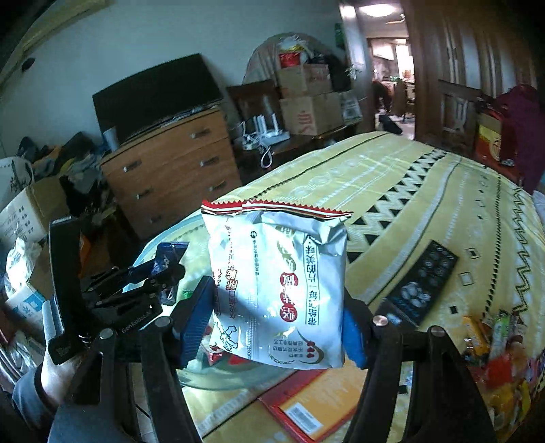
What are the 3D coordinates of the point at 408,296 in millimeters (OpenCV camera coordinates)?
(203, 103, 245)

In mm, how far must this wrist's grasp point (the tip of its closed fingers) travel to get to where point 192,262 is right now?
396

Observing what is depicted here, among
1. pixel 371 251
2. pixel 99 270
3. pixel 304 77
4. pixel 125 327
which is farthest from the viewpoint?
pixel 304 77

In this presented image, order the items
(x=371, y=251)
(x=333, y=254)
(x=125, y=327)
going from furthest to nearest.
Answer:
(x=371, y=251), (x=125, y=327), (x=333, y=254)

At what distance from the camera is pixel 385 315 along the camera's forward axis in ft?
0.854

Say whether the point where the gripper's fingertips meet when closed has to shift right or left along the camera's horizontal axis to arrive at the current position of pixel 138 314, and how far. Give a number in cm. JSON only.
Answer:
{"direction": "left", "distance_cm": 10.4}

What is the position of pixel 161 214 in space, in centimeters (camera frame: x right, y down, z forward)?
(-63.6, -6.9, 109.9)

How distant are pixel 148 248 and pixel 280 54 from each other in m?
1.827

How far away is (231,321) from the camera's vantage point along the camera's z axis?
0.103m

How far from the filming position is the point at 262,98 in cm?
147.6

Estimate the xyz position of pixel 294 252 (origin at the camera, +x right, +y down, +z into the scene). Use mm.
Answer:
(11, 12, 95)

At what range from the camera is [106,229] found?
91.1 cm

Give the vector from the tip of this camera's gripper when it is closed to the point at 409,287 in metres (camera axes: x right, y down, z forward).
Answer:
(0.209, 0.056, 0.126)

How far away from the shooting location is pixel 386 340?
62 millimetres

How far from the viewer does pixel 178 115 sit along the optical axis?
1.021 metres

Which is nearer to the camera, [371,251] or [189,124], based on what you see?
[371,251]

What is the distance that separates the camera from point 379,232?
0.468 metres

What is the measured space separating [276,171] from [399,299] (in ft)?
2.106

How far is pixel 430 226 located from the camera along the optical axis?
1.454 feet

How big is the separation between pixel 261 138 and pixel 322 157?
0.684 meters

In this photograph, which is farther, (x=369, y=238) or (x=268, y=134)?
(x=268, y=134)

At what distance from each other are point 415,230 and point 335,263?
49.7cm

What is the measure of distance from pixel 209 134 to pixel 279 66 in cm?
100.9

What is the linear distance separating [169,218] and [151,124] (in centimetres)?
58.2

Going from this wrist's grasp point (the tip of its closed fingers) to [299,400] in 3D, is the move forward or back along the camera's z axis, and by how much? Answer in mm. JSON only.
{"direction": "forward", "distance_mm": 42}

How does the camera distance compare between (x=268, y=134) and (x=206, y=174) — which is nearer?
(x=206, y=174)

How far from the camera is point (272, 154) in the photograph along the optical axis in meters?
1.317
